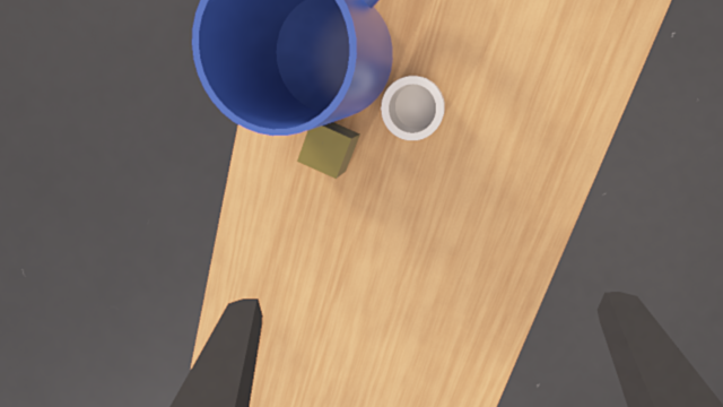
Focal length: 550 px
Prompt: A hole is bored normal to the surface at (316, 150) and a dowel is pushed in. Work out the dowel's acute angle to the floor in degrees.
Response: 90 degrees.

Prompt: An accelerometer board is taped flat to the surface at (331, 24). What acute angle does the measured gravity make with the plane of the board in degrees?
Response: 90 degrees.

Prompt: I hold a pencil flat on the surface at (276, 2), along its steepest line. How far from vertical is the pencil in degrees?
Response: 0 degrees.

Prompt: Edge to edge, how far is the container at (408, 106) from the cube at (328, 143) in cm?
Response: 2.1 cm.

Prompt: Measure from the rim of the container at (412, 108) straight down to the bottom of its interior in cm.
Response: 2.1 cm.

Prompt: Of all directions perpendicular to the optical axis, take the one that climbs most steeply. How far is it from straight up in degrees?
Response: 72 degrees.

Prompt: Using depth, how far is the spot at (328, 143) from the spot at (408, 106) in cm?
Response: 5.3 cm.

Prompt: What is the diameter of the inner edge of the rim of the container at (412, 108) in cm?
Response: 2.7 cm.

